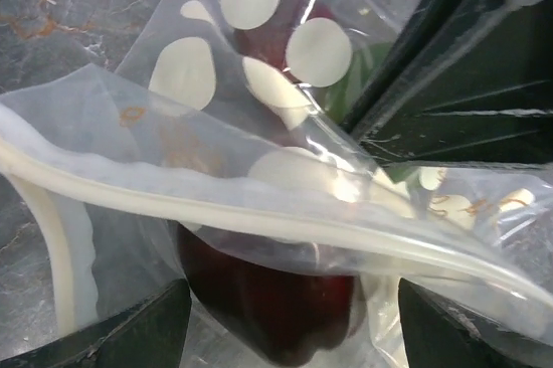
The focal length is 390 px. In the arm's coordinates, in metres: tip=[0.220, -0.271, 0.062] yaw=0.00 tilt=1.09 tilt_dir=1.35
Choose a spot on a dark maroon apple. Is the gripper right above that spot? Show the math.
Dark maroon apple: pixel (289, 316)
Where the gripper would land: (292, 286)
Offset right in the picture ≈ -0.004 m
Offset up in the picture ≈ -0.011 m
Picture right, in the arm's axes = (cos(yaw), sin(yaw)) = (cos(0.00), sin(0.00)) = (1.000, 0.000)
Picture up, in the arm's axes = (-sin(yaw), cos(yaw)) = (0.000, 1.000)
Move = offset right × picture right + offset up × picture up = -0.004 × (1.000, 0.000) + (-0.011) × (0.000, 1.000) = (-0.004, -0.011) m
Target = tip + move = (0.220, -0.271) + (-0.004, -0.011) = (0.216, -0.282) m
Distance to move = √((-0.004)² + (-0.011)²) = 0.012 m
Lined up (within 0.02 m)? 0.012 < 0.02, so yes
